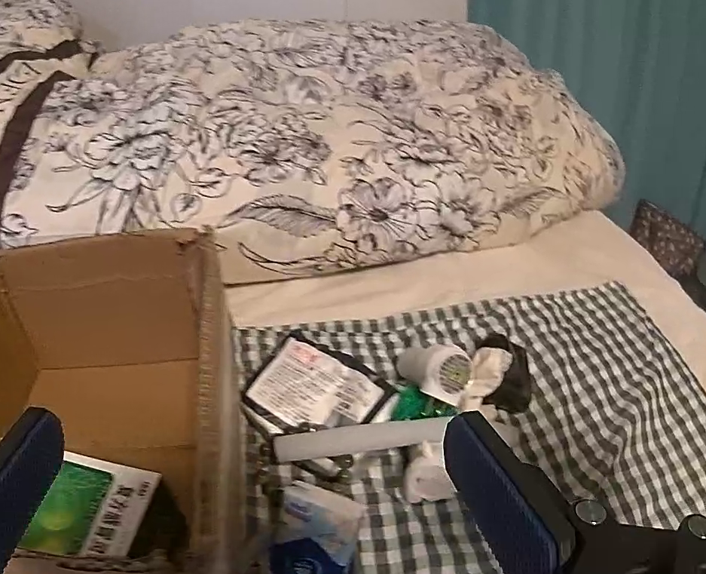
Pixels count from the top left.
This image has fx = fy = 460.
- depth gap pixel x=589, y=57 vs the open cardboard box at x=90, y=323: 86 centimetres
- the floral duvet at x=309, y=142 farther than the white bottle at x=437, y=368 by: 19 centimetres
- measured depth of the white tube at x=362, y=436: 33 centimetres
